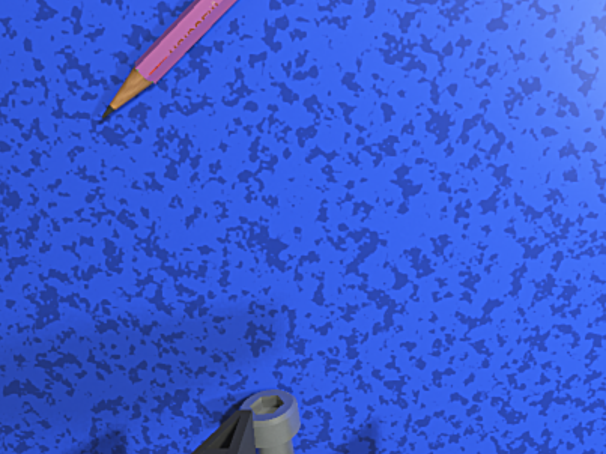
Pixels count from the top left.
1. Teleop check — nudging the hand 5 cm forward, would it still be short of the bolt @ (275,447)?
yes
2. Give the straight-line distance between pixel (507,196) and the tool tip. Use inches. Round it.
4
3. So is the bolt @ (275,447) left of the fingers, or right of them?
left
